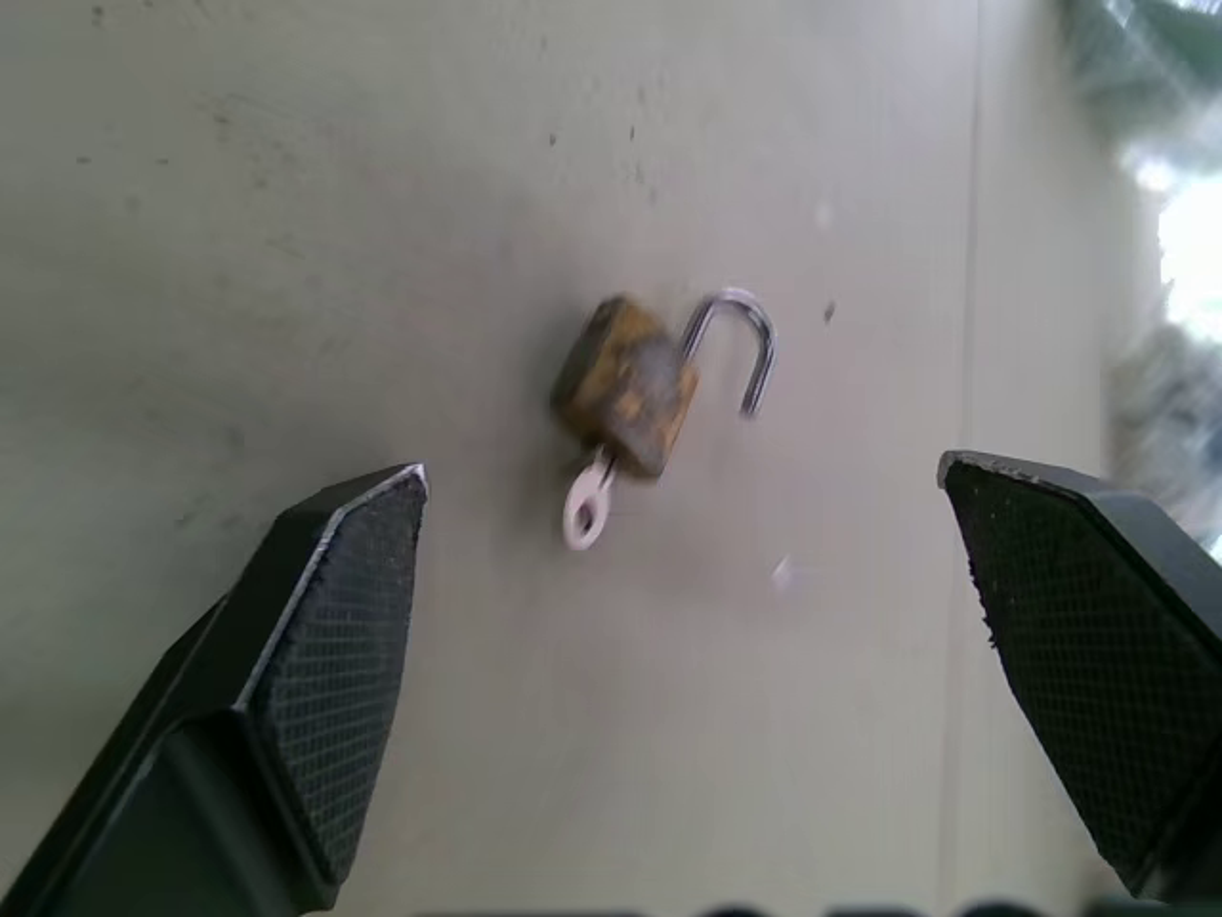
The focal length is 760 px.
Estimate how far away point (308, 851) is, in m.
0.065
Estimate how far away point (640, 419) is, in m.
0.121
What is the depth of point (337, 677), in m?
0.071
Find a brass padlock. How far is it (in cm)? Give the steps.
Pixel: (625, 386)
Endpoints: (586, 326), (675, 438)
Span in the image = √((675 - 586)² + (438 - 326)²) = 143 px
Actual span ≈ 2.4 cm
Depth = focal length × actual span / span in the image = 760 × 2.4 / 143 = 12.8 cm
